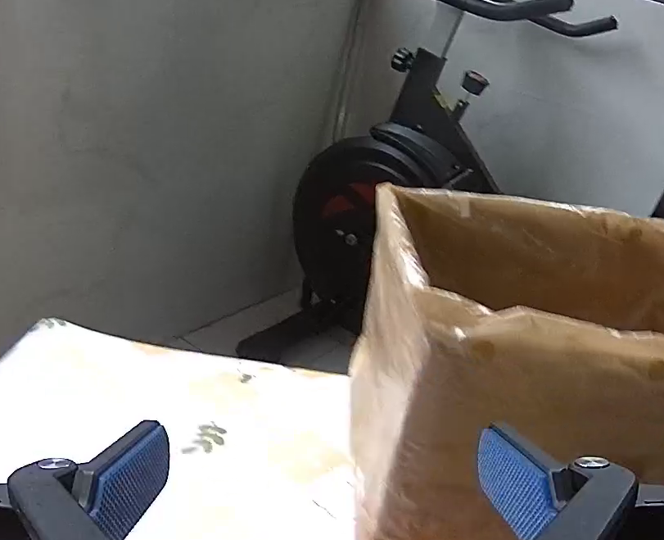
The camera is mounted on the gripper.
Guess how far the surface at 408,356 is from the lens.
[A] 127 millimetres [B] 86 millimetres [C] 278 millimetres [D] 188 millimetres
[C]
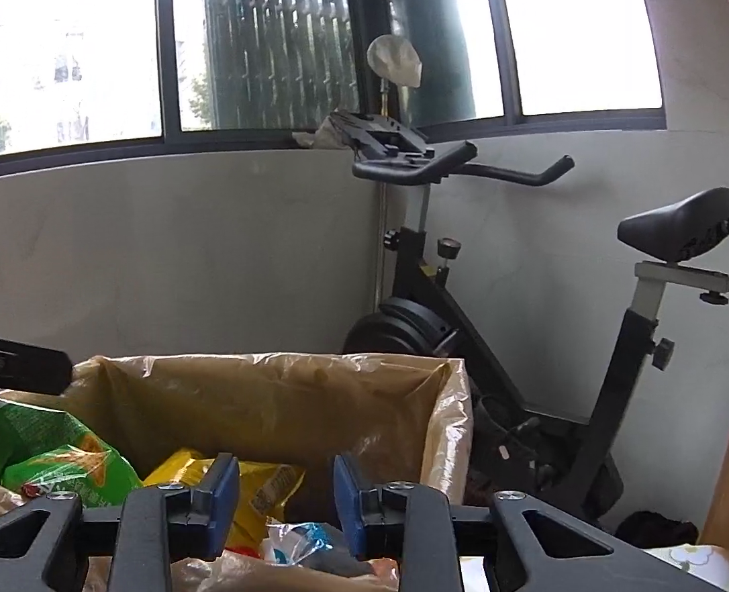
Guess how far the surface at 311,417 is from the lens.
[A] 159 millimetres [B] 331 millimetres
[B]
